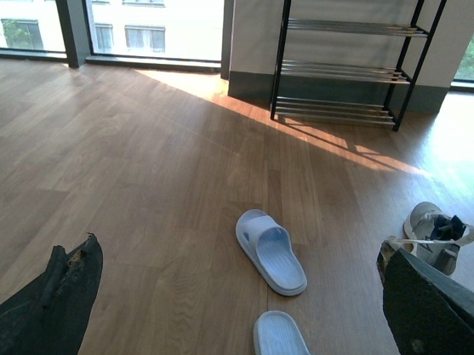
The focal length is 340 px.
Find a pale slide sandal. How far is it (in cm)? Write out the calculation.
Position in the image: (264, 240)
Opposite edges: (245, 212), (301, 291)
Span in the image = √((301 - 245)² + (291 - 212)²) = 97 px
Real span ≈ 22.5 cm
Depth = focal length × real span / span in the image = 340 × 22.5 / 97 = 78.9 cm
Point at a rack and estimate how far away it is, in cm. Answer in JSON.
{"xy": [379, 115], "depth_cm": 140.0}
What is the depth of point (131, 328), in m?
0.625
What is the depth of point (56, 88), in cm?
162.4
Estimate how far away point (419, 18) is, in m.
1.293
